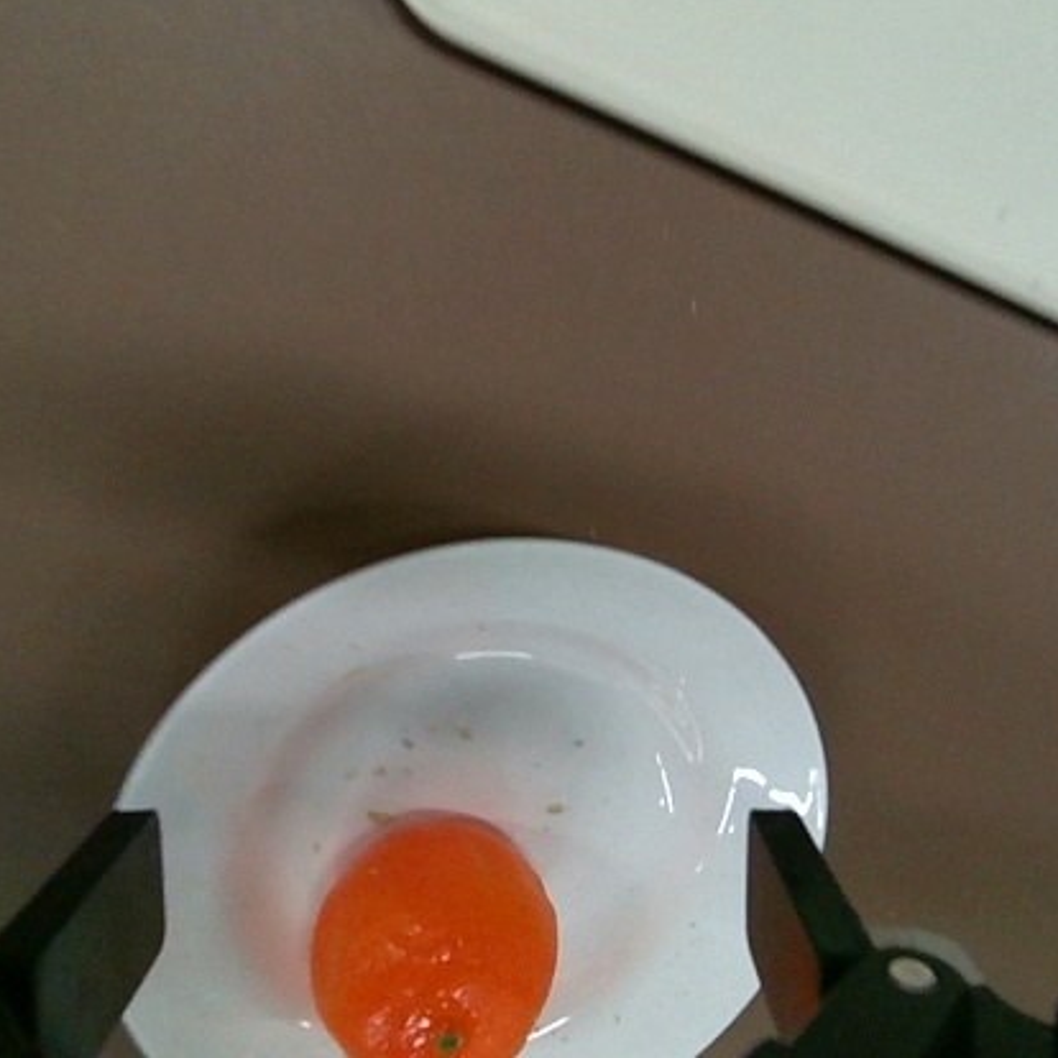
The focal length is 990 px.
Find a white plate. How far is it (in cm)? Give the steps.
Pixel: (571, 693)
Endpoints: (121, 798), (826, 798)
Size in the image = 826 - 121 = 705 px
True size ≈ 22.7 cm
Distance = focal length * true size / size in the image = 990 * 22.7 / 705 = 31.9 cm
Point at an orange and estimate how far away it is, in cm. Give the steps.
Pixel: (435, 936)
Endpoints: (315, 935), (555, 935)
Size in the image = 555 - 315 = 240 px
True size ≈ 7.2 cm
Distance = focal length * true size / size in the image = 990 * 7.2 / 240 = 29.7 cm
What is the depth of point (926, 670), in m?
0.359
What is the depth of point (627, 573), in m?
0.299
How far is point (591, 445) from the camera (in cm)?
30.4
